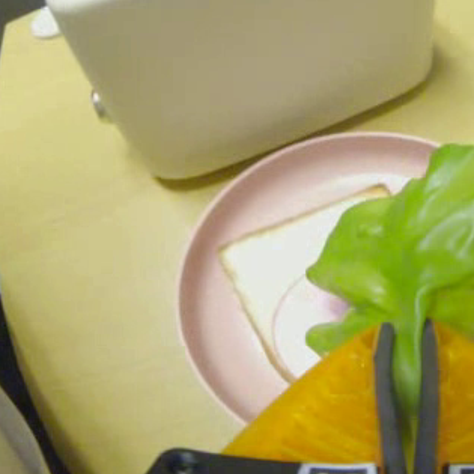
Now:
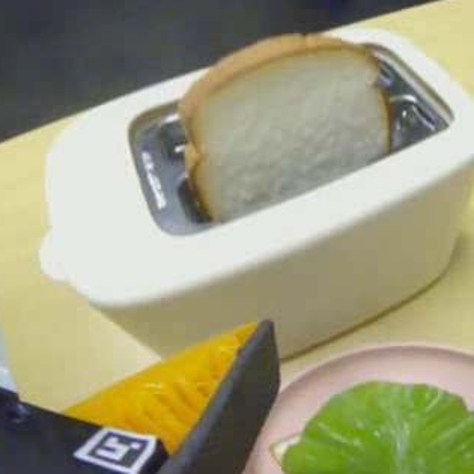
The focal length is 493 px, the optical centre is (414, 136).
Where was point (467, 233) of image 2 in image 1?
[448, 53]
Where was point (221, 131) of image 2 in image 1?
out of view
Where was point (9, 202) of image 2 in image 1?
[21, 61]
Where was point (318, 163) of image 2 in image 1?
out of view
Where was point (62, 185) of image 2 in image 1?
out of view
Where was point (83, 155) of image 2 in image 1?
out of view
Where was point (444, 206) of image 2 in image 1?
out of view
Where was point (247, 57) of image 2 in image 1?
out of view
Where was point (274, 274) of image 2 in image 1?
out of view
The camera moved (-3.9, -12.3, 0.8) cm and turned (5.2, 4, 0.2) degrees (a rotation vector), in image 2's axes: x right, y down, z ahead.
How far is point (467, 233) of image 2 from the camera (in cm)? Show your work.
Match in image 1: (448, 53)
Lens distortion: too large to triangulate
Depth by eye: about 38.5 cm
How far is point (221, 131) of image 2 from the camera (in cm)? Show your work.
Match in image 1: out of view, so can't triangulate
Depth by eye: about 19.1 cm
